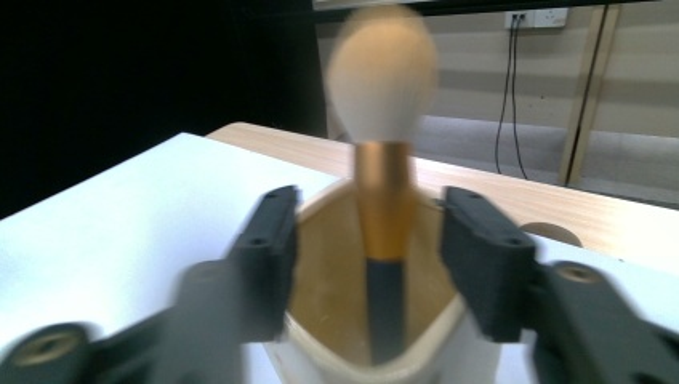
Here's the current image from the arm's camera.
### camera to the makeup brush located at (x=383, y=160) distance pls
It's about 12 centimeters away.

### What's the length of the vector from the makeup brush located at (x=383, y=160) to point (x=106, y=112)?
About 103 centimeters.

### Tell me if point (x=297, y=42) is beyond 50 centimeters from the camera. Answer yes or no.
yes

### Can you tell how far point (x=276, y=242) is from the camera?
8 centimeters.

